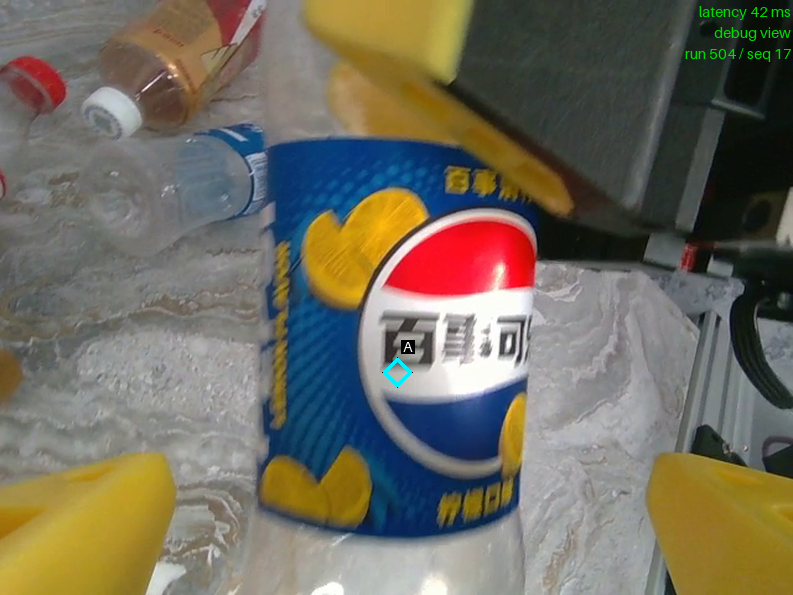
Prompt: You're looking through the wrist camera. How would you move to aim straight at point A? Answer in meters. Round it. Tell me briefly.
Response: You point straight at point A after moving 0.00 metres left and 0.02 metres up.

